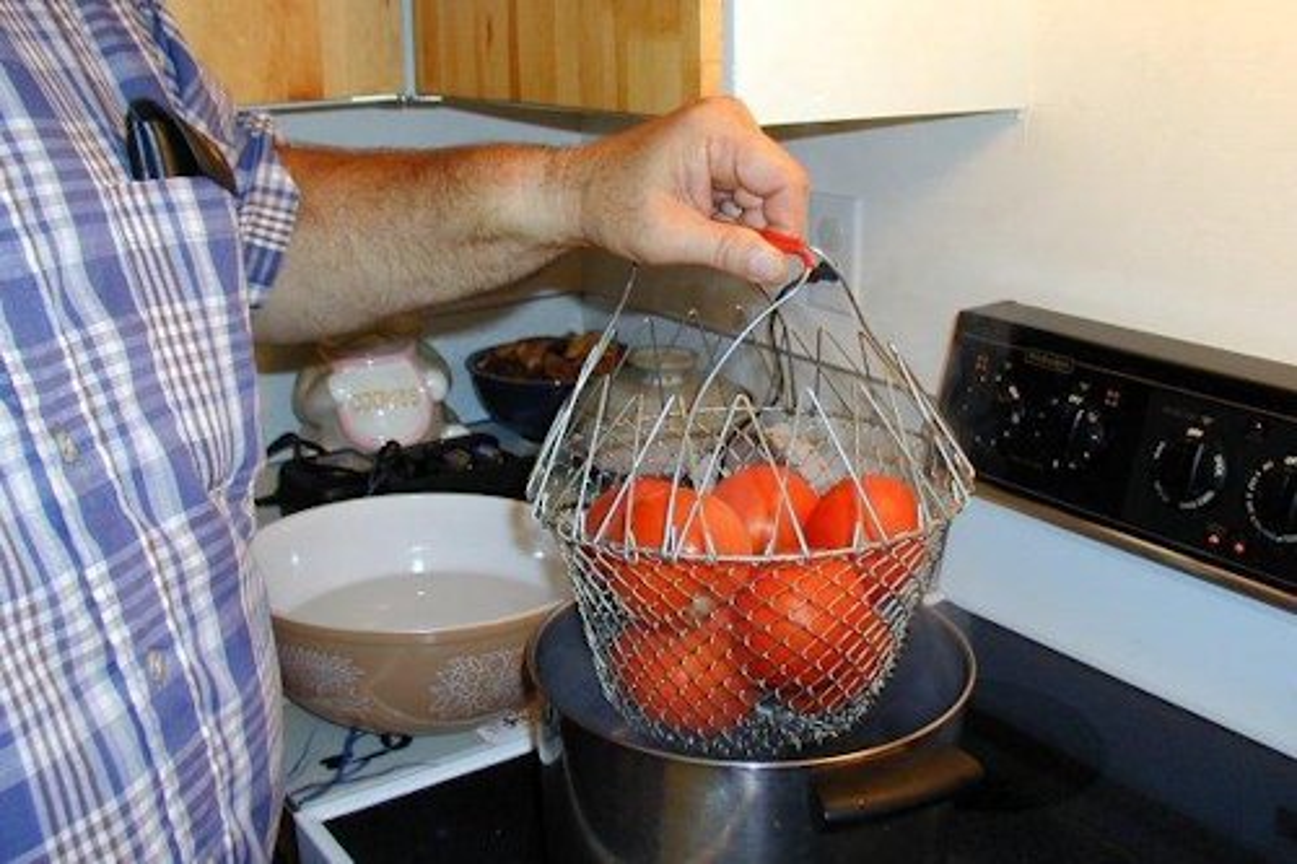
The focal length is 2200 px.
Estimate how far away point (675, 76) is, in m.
1.360
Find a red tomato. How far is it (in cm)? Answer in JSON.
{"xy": [810, 631], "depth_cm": 111.6}
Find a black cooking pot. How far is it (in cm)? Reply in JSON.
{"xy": [753, 797], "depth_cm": 109.1}
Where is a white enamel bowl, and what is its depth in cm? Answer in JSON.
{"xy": [408, 608], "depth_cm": 157.9}
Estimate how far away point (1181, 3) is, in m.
1.337
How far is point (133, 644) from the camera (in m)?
1.140
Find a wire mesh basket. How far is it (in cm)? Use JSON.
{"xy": [748, 517], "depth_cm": 116.9}
